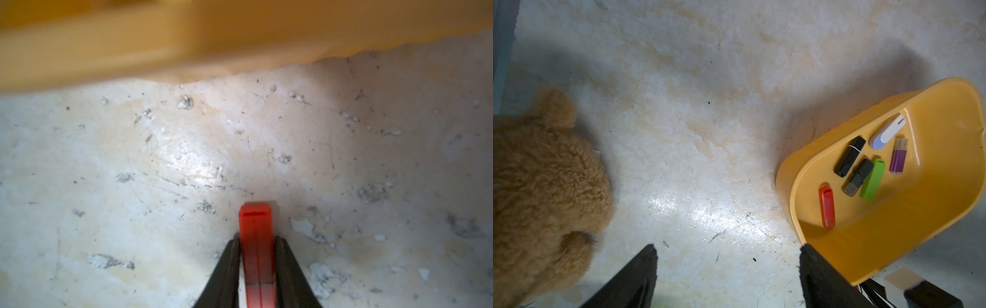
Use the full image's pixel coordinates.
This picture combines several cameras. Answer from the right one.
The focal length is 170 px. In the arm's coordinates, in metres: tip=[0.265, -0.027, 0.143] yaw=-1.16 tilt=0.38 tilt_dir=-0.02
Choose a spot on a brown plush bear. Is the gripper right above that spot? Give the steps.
Brown plush bear: pixel (541, 186)
Going straight down, the gripper lands at: (715, 182)
Offset right in the picture ≈ -0.137 m
Offset up in the picture ≈ 0.023 m, ignoring height (the point only appears below the landing spot because of the viewpoint)
Picture right, in the arm's axes = (cos(yaw), sin(yaw)) = (cos(-1.16), sin(-1.16)) = (0.399, -0.917)
Picture up, in the arm's axes = (-sin(yaw), cos(yaw)) = (0.917, 0.399)
Move = offset right × picture right + offset up × picture up = -0.137 × (0.399, -0.917) + 0.023 × (0.917, 0.399) = (-0.034, 0.135) m
Target = tip + move = (0.265, -0.027) + (-0.034, 0.135) = (0.231, 0.108) m
Distance to move = √((-0.034)² + 0.135²) = 0.139 m
Lined up (within 0.02 m)? 0.139 ≥ 0.02, so no
